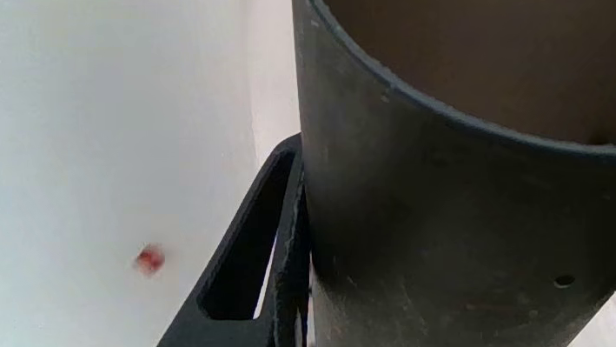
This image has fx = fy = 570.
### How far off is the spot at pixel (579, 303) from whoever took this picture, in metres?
0.104 metres

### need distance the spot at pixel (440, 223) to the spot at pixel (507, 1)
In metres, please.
0.087 metres

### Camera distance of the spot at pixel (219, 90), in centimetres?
18.0 centimetres

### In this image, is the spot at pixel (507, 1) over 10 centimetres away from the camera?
yes

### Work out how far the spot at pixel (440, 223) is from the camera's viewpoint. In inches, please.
3.5 inches

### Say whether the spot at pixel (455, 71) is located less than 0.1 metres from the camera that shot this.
no

